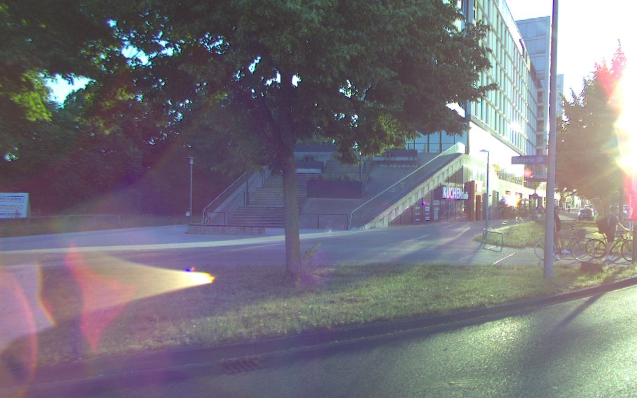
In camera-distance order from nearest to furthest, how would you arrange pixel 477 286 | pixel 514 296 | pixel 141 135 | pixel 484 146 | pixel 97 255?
pixel 514 296 → pixel 477 286 → pixel 97 255 → pixel 484 146 → pixel 141 135

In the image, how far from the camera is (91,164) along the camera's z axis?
4143 centimetres

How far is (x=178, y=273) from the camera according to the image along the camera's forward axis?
11.6m

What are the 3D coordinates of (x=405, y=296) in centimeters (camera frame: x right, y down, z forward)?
(148, 158, 822)

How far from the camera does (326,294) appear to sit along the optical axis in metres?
8.67

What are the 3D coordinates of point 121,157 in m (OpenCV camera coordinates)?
(-16.76, -3.36, 43.86)

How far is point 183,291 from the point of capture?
30.7 feet

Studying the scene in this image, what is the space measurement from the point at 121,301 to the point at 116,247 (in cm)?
916

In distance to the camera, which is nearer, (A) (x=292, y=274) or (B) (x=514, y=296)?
(B) (x=514, y=296)

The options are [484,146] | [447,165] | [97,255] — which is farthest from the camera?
[447,165]

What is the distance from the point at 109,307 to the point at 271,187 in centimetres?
2936

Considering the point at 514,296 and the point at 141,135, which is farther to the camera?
the point at 141,135

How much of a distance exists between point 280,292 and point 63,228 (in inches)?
847

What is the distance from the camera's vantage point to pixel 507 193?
67860mm

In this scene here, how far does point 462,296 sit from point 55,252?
12.7 m

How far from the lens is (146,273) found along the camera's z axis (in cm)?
1177

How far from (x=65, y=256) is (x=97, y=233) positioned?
9968 millimetres

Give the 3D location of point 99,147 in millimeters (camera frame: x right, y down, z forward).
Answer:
(-18201, -4097, 43003)

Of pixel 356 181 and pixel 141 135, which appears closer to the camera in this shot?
pixel 356 181

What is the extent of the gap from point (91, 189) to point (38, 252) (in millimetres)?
29240

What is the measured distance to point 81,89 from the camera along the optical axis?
11211 mm

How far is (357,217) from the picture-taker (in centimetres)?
3134

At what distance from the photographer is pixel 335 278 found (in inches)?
432
